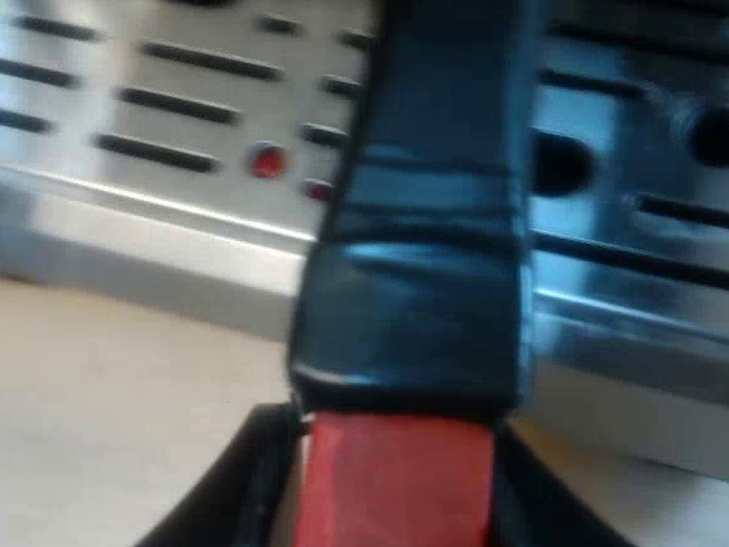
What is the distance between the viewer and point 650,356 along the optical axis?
18.6cm

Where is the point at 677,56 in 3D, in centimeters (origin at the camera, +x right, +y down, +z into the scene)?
(8.6, -6.0, 21.6)

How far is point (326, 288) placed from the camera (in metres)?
0.09

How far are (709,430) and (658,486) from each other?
4.3cm

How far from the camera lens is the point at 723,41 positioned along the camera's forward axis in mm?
216

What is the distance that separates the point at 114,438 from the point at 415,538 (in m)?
0.18

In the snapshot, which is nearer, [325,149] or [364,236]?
[364,236]

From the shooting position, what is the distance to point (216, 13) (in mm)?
235

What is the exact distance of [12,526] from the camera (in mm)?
235

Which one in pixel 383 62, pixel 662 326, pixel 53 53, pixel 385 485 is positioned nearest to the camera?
pixel 385 485

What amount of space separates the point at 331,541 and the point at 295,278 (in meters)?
0.12

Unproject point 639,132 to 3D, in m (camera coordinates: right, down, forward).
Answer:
(0.074, -0.038, 0.209)

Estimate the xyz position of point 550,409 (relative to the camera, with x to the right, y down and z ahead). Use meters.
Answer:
(0.051, 0.037, 0.211)

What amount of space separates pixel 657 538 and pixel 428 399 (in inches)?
6.52

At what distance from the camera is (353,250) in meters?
0.10

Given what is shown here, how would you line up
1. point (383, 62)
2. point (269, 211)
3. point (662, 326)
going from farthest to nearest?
point (269, 211) > point (662, 326) > point (383, 62)

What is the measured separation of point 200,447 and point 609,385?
0.12 metres

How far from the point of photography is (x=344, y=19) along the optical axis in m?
0.23

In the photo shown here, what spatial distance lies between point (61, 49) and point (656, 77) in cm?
17.1

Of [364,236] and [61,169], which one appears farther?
[61,169]

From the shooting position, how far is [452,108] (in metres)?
0.10

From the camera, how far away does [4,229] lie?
0.22 m

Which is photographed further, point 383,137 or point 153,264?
point 153,264
